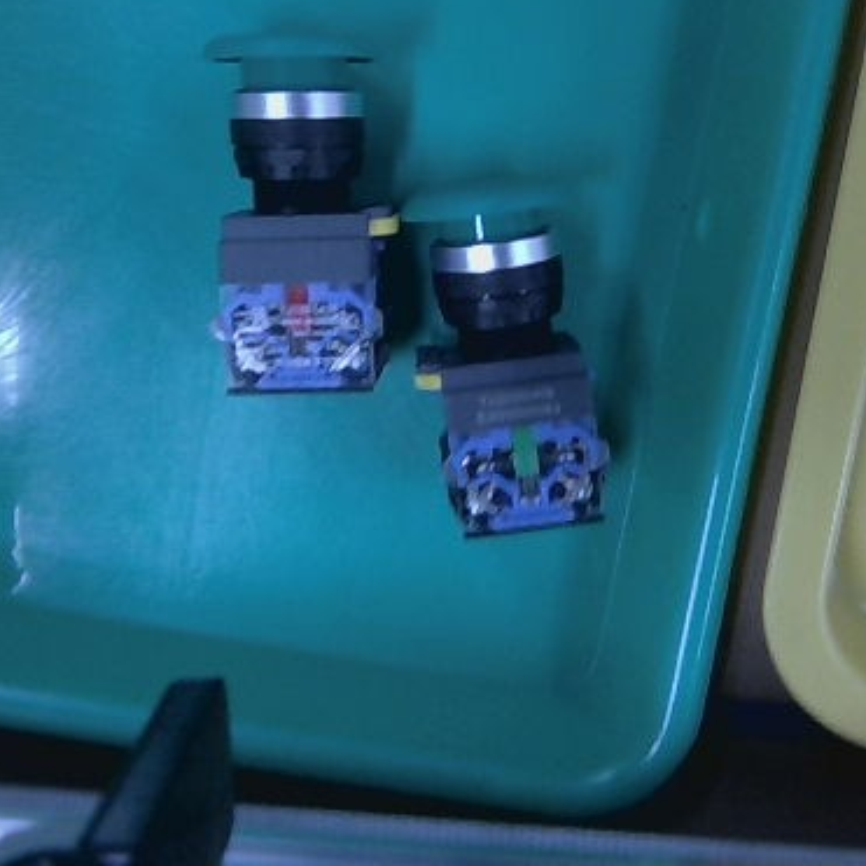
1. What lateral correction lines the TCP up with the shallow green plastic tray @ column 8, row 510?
Left 134 mm.
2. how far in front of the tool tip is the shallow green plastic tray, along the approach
123 mm.
